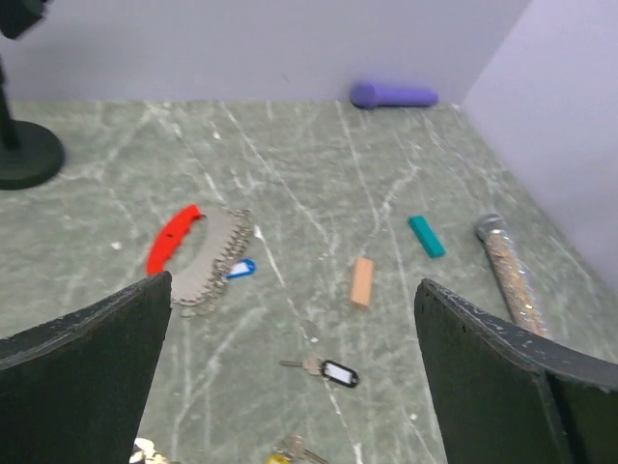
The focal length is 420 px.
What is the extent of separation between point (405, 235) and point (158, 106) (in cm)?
44.0

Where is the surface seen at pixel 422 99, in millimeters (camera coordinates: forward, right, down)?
(913, 249, -291)

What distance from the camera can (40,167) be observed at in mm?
504

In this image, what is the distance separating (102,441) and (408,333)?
1.602ft

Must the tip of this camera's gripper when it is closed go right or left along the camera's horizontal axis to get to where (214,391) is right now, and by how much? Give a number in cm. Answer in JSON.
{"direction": "left", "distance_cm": 9.0}

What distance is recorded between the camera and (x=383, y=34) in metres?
0.759

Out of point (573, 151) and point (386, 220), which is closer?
point (386, 220)

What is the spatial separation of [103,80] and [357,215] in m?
0.431

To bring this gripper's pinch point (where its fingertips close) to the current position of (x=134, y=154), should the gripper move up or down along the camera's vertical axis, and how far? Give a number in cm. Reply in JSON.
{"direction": "up", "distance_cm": 12.7}

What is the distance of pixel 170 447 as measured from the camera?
0.382 meters

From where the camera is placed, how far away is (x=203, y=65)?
66.5 cm

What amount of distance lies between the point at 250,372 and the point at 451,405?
14.50 inches

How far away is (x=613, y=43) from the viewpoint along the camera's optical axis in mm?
728

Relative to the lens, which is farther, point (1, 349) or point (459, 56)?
point (459, 56)

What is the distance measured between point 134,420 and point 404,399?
0.425 meters

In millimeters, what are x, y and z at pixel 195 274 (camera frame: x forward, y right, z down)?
(499, -136, 50)

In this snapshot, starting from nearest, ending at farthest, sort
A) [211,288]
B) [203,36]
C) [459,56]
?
[211,288], [203,36], [459,56]

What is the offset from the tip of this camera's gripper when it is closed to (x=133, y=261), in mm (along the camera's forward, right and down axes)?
(335, -198, 16)

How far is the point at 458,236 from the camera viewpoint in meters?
0.698

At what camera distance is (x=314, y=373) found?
46.9 cm

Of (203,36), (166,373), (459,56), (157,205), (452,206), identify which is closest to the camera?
(166,373)

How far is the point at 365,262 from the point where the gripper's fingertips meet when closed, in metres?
0.438

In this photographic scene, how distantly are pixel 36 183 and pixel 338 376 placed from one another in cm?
42.8

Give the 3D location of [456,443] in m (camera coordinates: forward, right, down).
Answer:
(0.106, 0.038, 0.054)

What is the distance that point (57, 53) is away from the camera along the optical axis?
561 mm

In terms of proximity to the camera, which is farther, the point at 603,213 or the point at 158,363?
the point at 603,213

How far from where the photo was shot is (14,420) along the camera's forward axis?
7.1 centimetres
